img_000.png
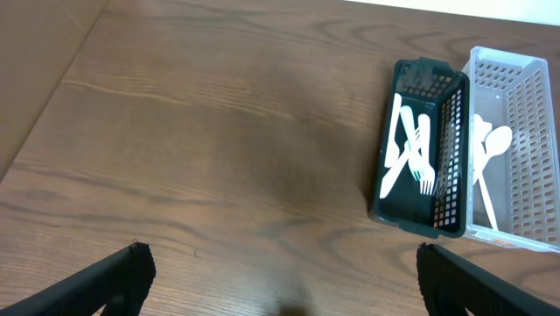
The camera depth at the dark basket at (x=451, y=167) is 46 cm.
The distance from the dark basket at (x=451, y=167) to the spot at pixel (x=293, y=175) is 26 cm.
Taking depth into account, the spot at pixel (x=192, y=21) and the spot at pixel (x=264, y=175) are 41 cm apart.
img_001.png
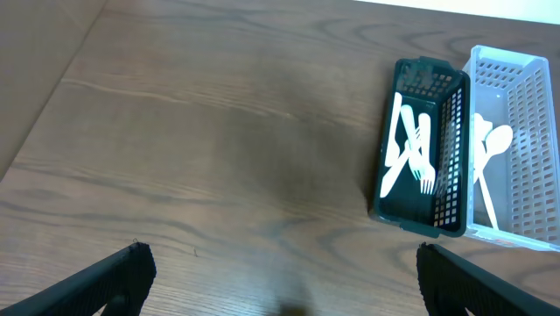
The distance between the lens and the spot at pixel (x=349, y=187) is 50 cm.
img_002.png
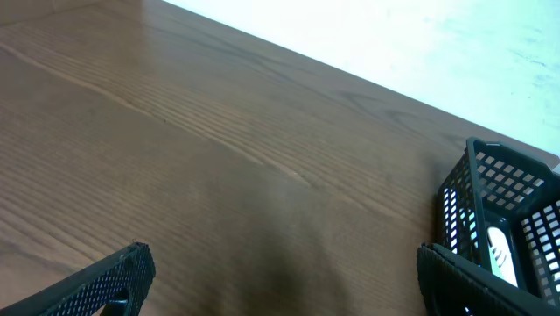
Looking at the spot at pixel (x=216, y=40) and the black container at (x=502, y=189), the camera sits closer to the black container at (x=502, y=189).
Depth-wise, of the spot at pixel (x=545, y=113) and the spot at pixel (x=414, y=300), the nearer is the spot at pixel (x=414, y=300).
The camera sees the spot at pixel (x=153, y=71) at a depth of 43 cm.
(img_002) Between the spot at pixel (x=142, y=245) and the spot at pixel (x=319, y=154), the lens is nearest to the spot at pixel (x=142, y=245).
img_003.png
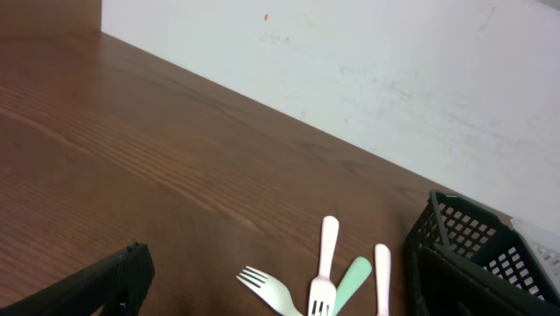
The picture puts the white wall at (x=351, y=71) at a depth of 54 cm.
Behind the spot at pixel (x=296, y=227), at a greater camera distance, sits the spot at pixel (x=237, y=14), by 18 cm.
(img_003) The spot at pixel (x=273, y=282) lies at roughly 28 cm from the camera.
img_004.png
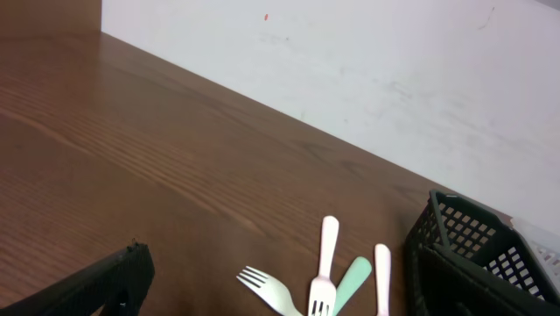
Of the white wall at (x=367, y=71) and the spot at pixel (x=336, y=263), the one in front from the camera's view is the spot at pixel (x=336, y=263).
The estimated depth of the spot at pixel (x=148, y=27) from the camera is 61 cm.
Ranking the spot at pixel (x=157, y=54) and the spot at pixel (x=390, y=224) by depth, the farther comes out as the spot at pixel (x=157, y=54).
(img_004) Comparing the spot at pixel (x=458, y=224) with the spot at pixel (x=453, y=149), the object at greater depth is the spot at pixel (x=453, y=149).
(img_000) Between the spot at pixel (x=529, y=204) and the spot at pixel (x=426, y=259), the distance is 50 cm.
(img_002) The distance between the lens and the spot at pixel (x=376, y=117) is 49 cm.
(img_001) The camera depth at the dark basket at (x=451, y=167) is 46 cm.
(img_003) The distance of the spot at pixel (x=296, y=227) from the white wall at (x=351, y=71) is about 33 cm.
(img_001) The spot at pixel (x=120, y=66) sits 61 cm from the camera.
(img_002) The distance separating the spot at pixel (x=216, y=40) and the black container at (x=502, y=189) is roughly 53 cm.
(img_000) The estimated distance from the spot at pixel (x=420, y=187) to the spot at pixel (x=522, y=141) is 19 cm.
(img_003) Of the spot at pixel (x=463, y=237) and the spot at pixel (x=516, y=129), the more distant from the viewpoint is the spot at pixel (x=516, y=129).
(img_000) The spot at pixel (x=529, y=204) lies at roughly 44 cm from the camera.
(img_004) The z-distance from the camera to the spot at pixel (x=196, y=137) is 44 cm.
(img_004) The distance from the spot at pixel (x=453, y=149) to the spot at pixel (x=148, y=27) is 69 cm.
